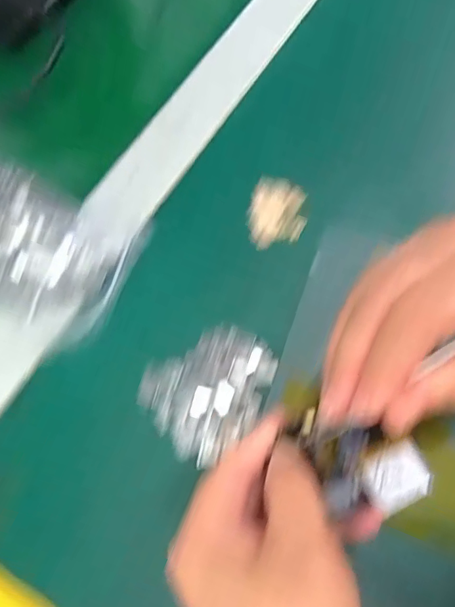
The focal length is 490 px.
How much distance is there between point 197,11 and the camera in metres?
0.643

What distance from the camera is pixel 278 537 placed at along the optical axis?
0.536 ft

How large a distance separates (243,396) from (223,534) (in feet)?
0.280

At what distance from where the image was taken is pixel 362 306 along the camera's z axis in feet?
0.610

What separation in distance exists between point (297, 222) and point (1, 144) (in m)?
0.357

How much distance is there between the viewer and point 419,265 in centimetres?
17.2

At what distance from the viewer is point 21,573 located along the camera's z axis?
0.715 ft

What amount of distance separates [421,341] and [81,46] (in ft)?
1.567

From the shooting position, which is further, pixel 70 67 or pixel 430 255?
pixel 70 67

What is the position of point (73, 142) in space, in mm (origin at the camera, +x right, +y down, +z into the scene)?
(-155, -159, 549)

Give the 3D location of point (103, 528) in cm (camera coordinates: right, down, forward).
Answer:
(-6.3, 11.7, 24.1)

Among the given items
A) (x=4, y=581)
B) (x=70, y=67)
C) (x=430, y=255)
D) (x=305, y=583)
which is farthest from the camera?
(x=70, y=67)

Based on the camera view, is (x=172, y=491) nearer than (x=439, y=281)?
No

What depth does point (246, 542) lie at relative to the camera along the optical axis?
0.163 m

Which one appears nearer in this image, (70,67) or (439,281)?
(439,281)

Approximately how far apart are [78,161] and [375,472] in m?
0.486

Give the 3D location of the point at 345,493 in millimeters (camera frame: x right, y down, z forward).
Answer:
(48, 77, 184)

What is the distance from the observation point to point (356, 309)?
0.188 metres

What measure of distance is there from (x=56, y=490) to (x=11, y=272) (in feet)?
0.400

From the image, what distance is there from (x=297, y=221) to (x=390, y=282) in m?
0.119

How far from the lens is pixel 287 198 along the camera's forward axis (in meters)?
0.302

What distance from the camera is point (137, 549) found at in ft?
0.770

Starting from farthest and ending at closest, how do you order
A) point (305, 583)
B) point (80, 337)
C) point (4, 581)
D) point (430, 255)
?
point (80, 337)
point (4, 581)
point (430, 255)
point (305, 583)
